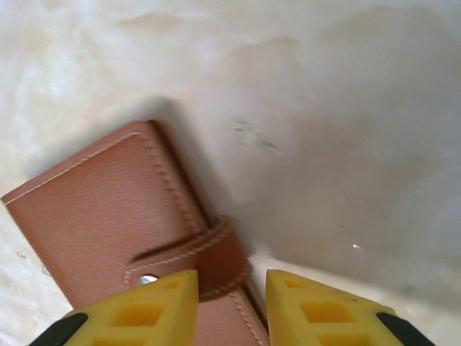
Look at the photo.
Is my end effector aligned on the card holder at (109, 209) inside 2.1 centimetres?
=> Nope
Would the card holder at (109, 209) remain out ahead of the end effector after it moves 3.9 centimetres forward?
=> Nope
